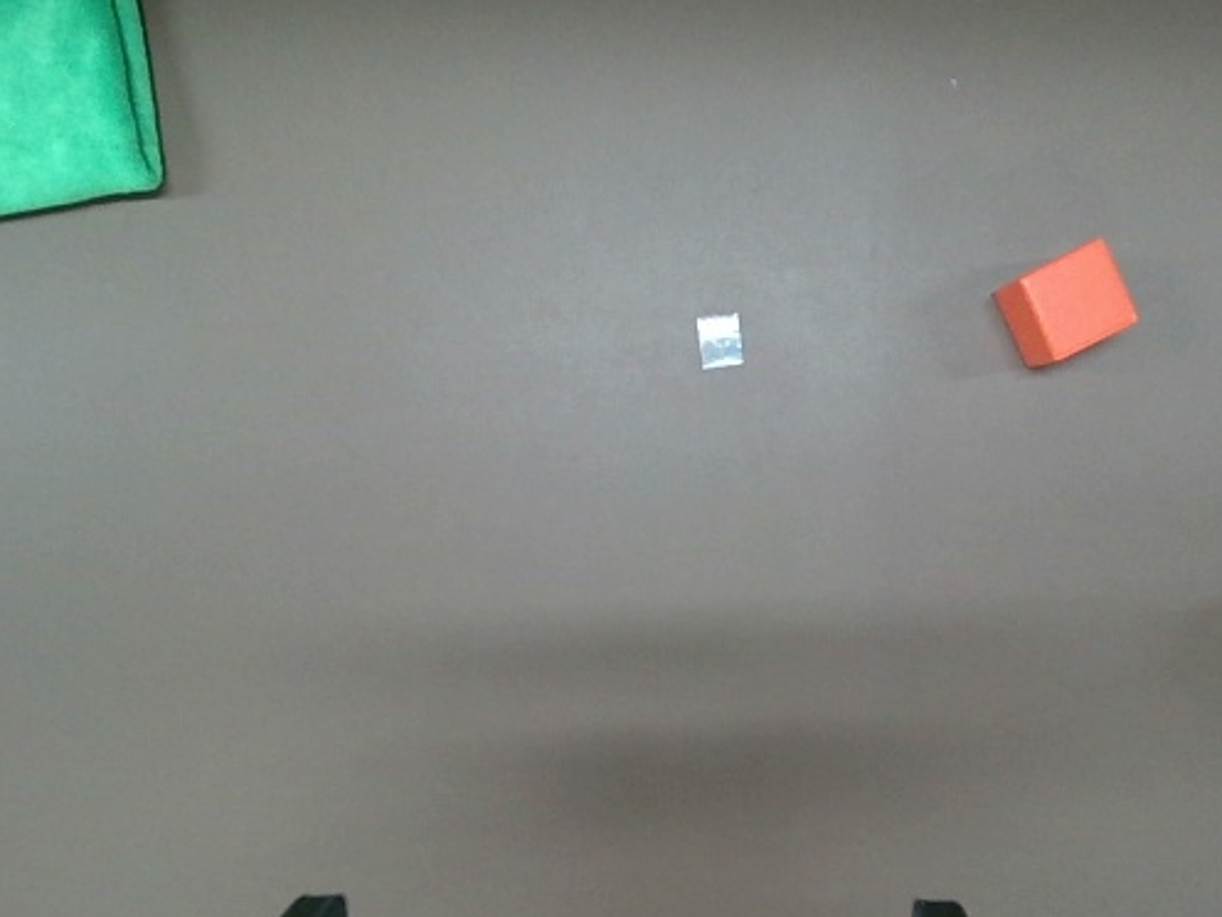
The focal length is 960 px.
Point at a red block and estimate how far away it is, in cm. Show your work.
Pixel: (1070, 301)
Edge pixels: (1046, 264), (1087, 346)
Apparent size = sqrt((1087 - 1046)**2 + (346 - 264)**2) = 92 px
True size ~ 5.0 cm
Depth = focal length * true size / apparent size = 960 * 5.0 / 92 = 52.2 cm
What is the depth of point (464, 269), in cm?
55.9
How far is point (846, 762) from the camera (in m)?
0.592
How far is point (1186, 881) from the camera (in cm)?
59.7
